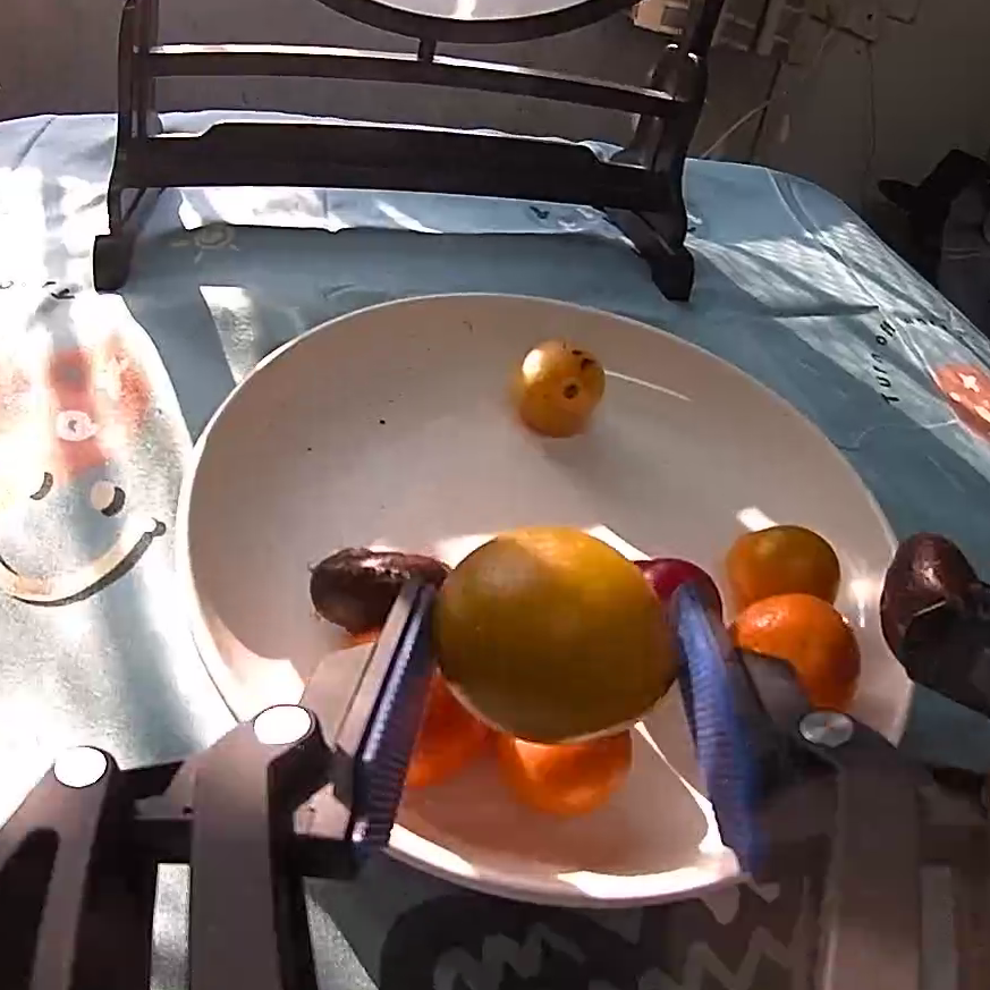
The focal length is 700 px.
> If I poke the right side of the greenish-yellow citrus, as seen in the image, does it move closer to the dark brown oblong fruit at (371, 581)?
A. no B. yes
B
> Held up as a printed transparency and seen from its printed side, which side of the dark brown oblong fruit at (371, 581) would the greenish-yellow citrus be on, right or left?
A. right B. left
A
